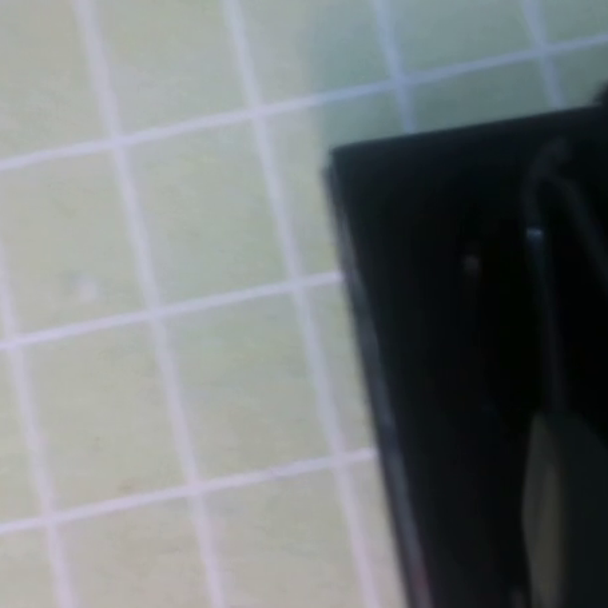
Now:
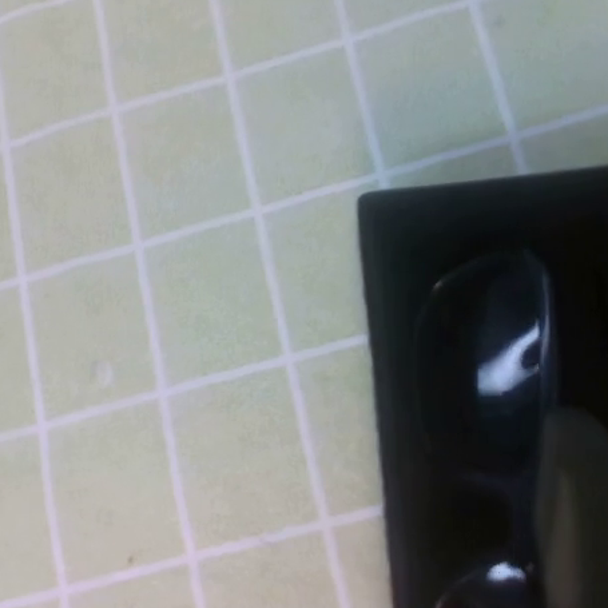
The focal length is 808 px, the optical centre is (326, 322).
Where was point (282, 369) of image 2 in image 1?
[290, 295]
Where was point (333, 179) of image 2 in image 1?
[347, 79]
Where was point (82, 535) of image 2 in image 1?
[68, 466]
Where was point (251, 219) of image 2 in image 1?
[250, 122]
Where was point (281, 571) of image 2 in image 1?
[289, 503]
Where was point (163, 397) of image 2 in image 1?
[156, 318]
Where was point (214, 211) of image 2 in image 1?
[209, 106]
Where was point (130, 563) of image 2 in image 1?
[125, 495]
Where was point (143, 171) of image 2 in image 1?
[121, 48]
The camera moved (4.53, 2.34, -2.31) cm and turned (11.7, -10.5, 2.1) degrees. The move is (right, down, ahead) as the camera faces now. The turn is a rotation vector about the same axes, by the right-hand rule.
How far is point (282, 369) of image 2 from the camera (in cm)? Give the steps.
In image 1: (290, 295)
Lens distortion: small
Without the rotation = (290, 295) rotated by (-11.7, 10.5, -2.1) degrees = (442, 461)
Parallax in x = 442 - 282 = 160 px
Pixels from centre = 442 - 326 = 116 px
Depth = (focal length · move right - pixels from centre · move ahead) / parallax = (808 · 4.53 - 116 · (-2.31)) / 160 = (3660.24 - (-267.96)) / 160 = 3928.2 / 160 = 24.6 cm
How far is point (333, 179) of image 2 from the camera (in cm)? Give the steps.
In image 1: (347, 79)
Lens distortion: small
Without the rotation = (347, 79) rotated by (-11.7, 10.5, -2.1) degrees = (488, 245)
Parallax in x = 488 - 333 = 155 px
Pixels from centre = 488 - 326 = 162 px
Depth = (focal length · move right - pixels from centre · move ahead) / parallax = (808 · 4.53 - 162 · (-2.31)) / 155 = (3660.24 - (-374.22)) / 155 = 4034.46 / 155 = 26.0 cm
